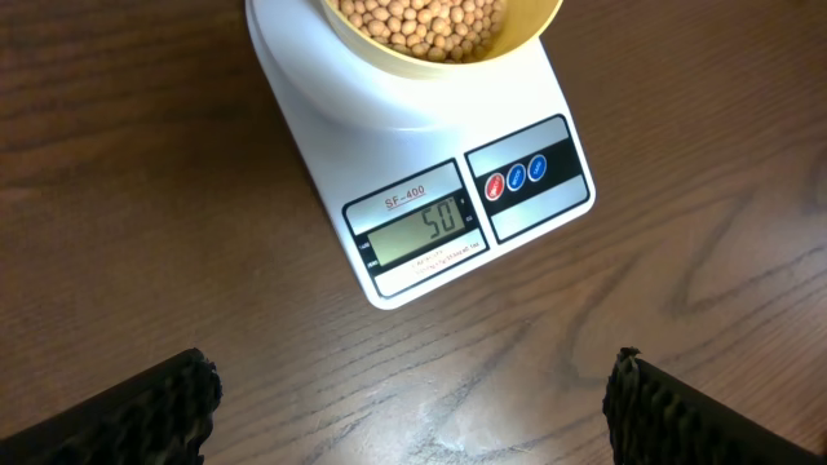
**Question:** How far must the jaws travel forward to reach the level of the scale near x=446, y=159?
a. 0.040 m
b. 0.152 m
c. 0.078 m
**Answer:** b

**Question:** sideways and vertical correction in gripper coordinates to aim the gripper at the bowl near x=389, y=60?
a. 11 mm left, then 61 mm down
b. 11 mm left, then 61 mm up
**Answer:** b

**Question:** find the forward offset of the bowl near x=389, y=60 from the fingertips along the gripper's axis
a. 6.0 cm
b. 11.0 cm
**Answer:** b

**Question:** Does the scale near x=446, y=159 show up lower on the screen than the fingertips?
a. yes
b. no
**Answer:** b

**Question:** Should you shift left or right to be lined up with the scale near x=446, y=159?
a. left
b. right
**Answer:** b

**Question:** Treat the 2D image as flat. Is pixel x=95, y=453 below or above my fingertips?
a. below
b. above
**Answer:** a

